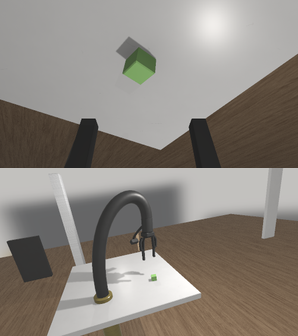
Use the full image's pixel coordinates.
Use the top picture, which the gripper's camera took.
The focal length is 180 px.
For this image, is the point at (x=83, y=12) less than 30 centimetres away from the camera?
Yes
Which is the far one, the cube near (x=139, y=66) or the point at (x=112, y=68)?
The more distant is the point at (x=112, y=68).
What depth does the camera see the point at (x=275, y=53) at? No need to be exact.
Estimated at 22 centimetres.
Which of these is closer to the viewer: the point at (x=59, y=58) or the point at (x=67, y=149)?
Looks like the point at (x=59, y=58).
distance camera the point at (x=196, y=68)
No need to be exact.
Its depth is about 24 centimetres.
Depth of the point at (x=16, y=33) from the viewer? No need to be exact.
It's 22 centimetres away.
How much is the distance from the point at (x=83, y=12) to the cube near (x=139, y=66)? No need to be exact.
They're about 9 centimetres apart.
